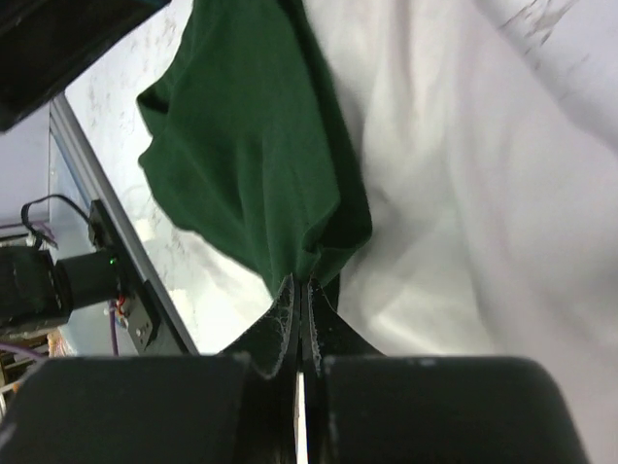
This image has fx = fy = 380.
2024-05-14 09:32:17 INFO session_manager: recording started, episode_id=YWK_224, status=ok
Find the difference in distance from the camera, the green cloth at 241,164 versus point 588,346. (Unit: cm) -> 10.6 centimetres.
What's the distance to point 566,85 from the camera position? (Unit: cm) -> Roughly 12.6 centimetres from the viewpoint.
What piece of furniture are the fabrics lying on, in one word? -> Table
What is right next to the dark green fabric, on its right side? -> A white cloth
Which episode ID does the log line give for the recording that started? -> The episode ID in the log is YWK_224.
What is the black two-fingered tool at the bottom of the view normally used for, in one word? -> Gripping
